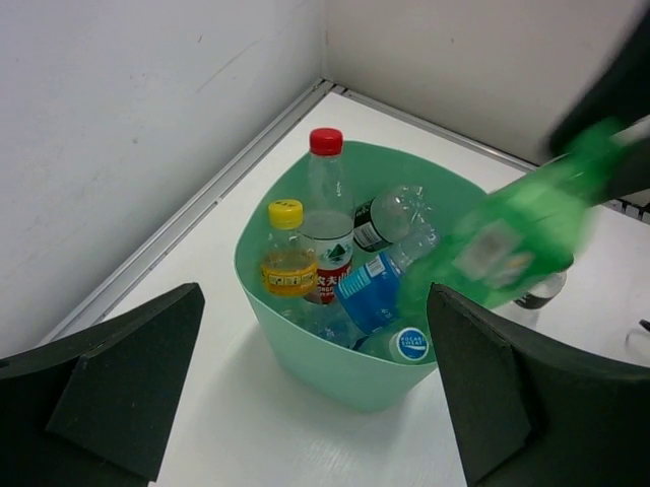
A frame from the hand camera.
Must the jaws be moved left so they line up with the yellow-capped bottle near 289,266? yes
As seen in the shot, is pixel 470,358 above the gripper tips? No.
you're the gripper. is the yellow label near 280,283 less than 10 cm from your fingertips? no
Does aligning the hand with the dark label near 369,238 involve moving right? yes
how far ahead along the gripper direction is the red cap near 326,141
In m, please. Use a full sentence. The forward distance from the fingertips along the approach axis to the red cap near 326,141 is 0.229 m.
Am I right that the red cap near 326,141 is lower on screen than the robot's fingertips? No.
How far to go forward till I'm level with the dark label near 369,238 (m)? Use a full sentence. Moving straight along its axis, the tool tip reaches the level of the dark label near 369,238 after 0.197 m.
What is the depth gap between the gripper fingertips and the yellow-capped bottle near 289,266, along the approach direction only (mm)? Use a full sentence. Ignoring sideways offset, the yellow-capped bottle near 289,266 is ahead of the fingertips along the gripper's pointing direction by 153 mm.
